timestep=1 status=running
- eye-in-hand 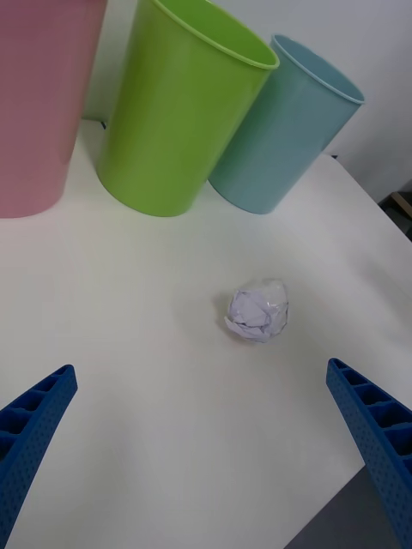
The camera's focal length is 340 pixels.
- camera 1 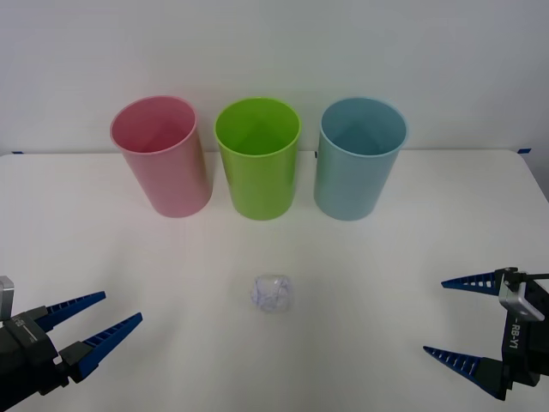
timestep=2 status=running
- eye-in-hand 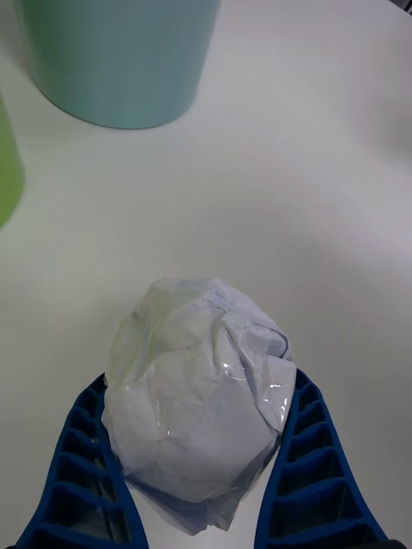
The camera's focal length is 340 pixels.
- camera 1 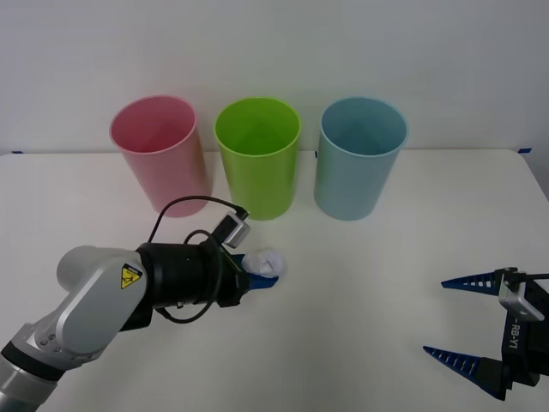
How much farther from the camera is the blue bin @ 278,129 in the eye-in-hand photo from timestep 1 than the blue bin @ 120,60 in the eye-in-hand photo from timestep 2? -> 24.7cm
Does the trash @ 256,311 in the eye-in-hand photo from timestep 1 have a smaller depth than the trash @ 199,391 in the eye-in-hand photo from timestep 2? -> no
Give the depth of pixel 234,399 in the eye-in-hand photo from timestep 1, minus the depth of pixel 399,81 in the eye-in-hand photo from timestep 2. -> -7.9cm
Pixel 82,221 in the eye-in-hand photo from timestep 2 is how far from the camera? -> 24.5cm
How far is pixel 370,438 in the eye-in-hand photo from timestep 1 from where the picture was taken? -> 10.4cm
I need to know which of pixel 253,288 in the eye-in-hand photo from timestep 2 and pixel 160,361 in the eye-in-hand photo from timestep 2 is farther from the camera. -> pixel 253,288 in the eye-in-hand photo from timestep 2
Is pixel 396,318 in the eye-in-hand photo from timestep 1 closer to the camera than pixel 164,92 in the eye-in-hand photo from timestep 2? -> no
